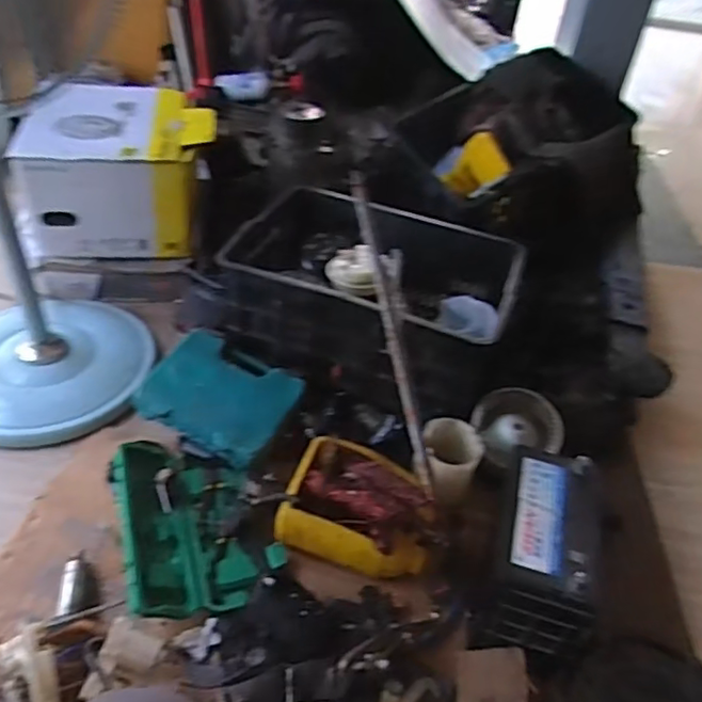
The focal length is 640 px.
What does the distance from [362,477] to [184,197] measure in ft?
2.276

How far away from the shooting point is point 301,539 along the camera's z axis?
93.5 cm

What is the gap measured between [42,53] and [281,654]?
0.902 m

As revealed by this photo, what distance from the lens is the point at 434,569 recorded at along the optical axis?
0.953 metres

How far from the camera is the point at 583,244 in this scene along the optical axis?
1.495 meters

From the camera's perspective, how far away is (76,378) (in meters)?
1.212

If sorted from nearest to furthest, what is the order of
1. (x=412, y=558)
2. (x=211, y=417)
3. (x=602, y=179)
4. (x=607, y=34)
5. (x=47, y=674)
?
1. (x=47, y=674)
2. (x=412, y=558)
3. (x=211, y=417)
4. (x=602, y=179)
5. (x=607, y=34)

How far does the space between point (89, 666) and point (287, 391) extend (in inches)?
20.20

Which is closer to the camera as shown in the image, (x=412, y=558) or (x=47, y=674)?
(x=47, y=674)

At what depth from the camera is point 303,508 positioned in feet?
3.097

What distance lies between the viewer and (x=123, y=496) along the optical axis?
946 mm

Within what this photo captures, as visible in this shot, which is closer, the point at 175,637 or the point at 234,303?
the point at 175,637

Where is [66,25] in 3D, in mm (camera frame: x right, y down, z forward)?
(-399, -457, 896)

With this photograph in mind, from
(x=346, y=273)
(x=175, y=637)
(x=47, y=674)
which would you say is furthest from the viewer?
(x=346, y=273)

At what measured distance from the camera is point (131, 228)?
1.312m

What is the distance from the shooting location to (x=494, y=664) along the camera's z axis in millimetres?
819

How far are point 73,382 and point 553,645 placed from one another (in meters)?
0.932

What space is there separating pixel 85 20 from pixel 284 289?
48.0cm

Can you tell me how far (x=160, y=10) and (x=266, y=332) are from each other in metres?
1.014

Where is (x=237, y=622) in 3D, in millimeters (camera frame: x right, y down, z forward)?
(-154, 368, 865)

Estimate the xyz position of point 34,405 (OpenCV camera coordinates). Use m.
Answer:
(-0.583, 0.101, 1.178)

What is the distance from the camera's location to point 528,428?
107.0cm
